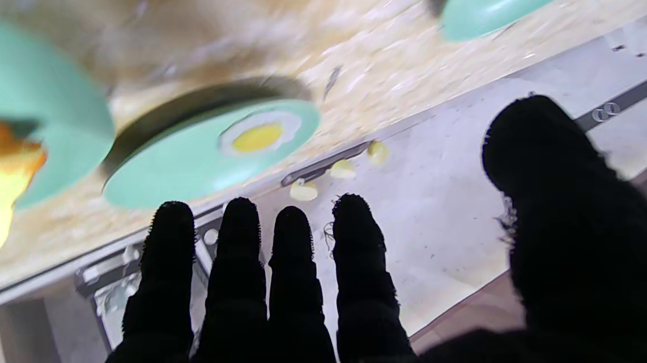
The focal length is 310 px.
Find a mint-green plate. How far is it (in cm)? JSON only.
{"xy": [180, 168], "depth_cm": 25.7}
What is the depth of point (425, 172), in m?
0.575
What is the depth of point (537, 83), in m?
0.655
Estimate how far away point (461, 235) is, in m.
0.543
